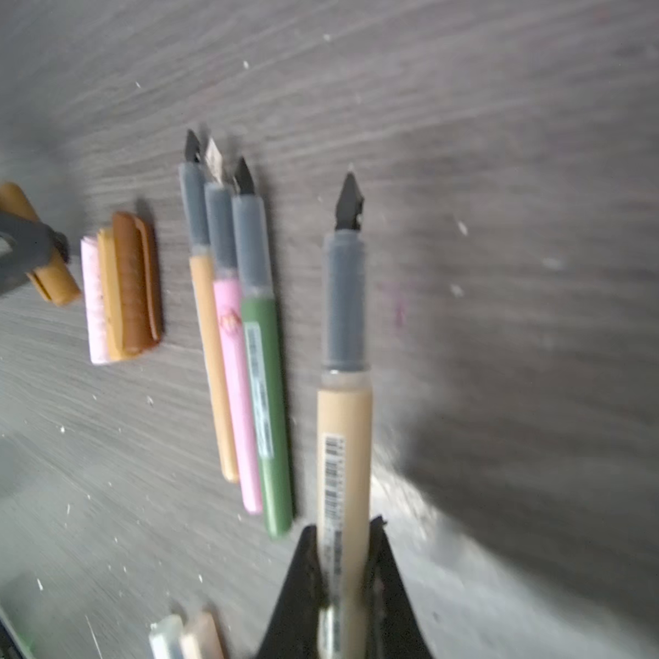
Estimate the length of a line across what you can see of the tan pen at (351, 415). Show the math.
Real size ≈ 1.1 cm
Endpoints: (318, 415), (371, 416)
Size in pixels = sqrt((371 - 318)^2 + (416 - 415)^2) = 53 px
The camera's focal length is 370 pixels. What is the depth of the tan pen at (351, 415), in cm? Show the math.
Distance = focal length * real size / size in pixels = 370 * 1.1 / 53 = 7.7 cm
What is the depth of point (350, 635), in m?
0.076
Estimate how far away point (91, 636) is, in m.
0.267
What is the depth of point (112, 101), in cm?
16.8
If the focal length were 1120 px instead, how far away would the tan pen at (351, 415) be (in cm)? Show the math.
Distance = focal length * real size / size in pixels = 1120 * 1.1 / 53 = 23.2 cm
